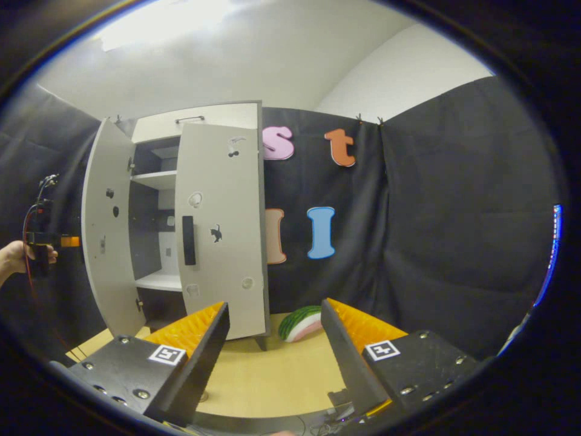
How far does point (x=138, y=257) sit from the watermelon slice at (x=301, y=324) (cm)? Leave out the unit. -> 74.4
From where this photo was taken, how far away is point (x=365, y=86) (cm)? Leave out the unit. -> 140.6
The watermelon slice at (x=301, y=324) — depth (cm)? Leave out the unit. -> 71.6
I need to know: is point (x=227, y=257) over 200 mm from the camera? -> Yes.
